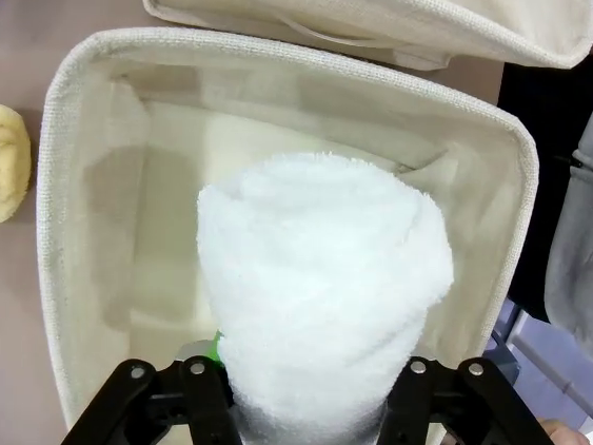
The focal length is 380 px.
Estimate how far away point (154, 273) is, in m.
0.257
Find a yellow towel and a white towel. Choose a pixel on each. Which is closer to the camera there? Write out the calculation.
Yellow towel: pixel (0, 142), depth ≈ 17.1 cm
White towel: pixel (325, 254), depth ≈ 8.4 cm
Compare the depths: 8.4 < 17.1
Closer to the camera: white towel
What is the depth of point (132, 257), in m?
0.244
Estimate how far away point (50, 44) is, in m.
0.194
